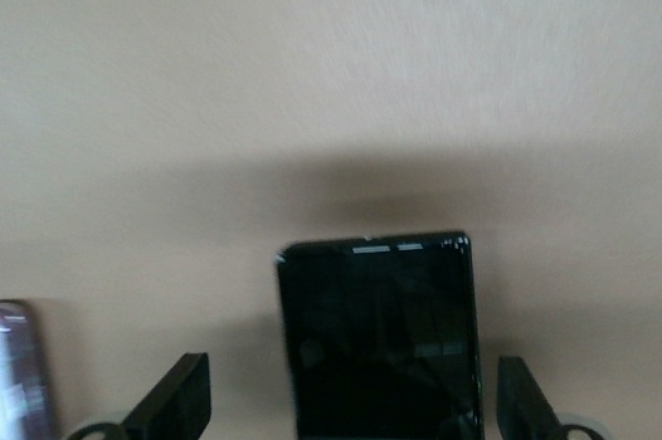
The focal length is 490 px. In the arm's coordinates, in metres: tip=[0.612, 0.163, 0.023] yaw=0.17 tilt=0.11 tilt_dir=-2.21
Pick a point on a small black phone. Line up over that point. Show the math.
Small black phone: at (379, 314)
Where the gripper would land: (358, 351)
Gap right in the picture ≈ 0.007 m
Gap up in the picture ≈ 0.014 m
Picture right, in the arm's axes = (cos(yaw), sin(yaw)) = (cos(0.17), sin(0.17)) = (0.986, 0.169)
Picture up, in the arm's axes = (-sin(yaw), cos(yaw)) = (-0.169, 0.986)
Move = gap right × picture right + gap up × picture up = 0.007 × (0.986, 0.169) + 0.014 × (-0.169, 0.986) = (0.005, 0.015) m
Target = tip + move = (0.612, 0.163) + (0.005, 0.015) = (0.617, 0.178) m
Length of the move = √(0.005² + 0.015²) = 0.016 m
Lined up already (within 0.02 m)? 0.016 < 0.02, so yes
